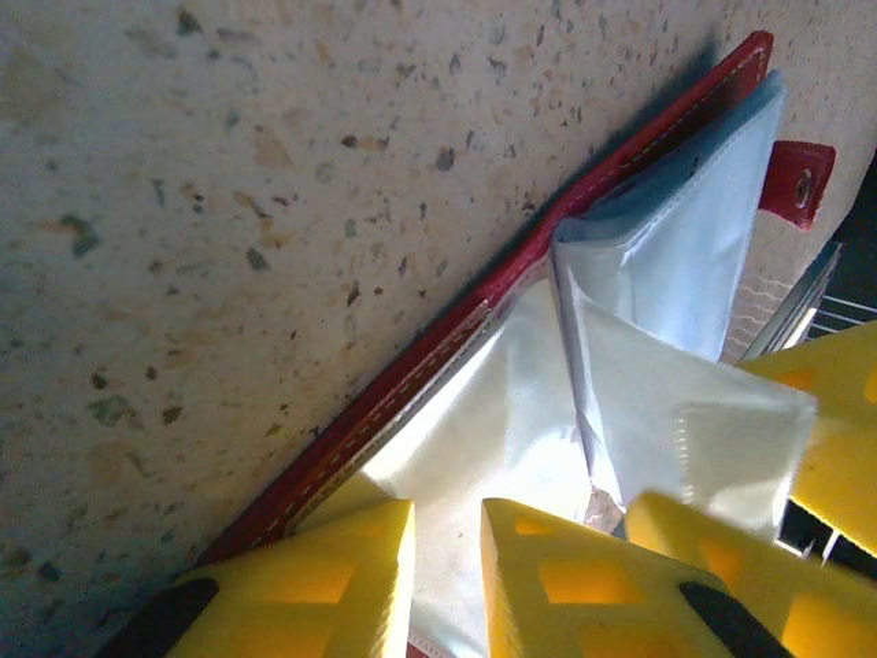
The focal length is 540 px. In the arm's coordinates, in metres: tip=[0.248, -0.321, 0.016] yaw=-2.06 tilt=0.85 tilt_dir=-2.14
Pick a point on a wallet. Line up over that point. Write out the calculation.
Wallet: pixel (476, 414)
Where the gripper would land: (420, 505)
Gap right in the picture ~ 0.015 m
Gap up in the picture ~ 0.012 m
Picture right, in the arm's axes = (cos(yaw), sin(yaw)) = (cos(-2.06), sin(-2.06)) = (-0.470, -0.883)
Picture up, in the arm's axes = (-sin(yaw), cos(yaw)) = (0.883, -0.470)
Move = gap right * picture right + gap up * picture up = 0.015 * (-0.470, -0.883) + 0.012 * (0.883, -0.470) = (0.004, -0.019) m
Goal = tip + move = (0.248, -0.321) + (0.004, -0.019) = (0.252, -0.340) m
Length of the move = sqrt(0.004**2 + (-0.019)**2) = 0.019 m
Lined up to begin with (within 0.02 m)? 0.019 < 0.02, so yes
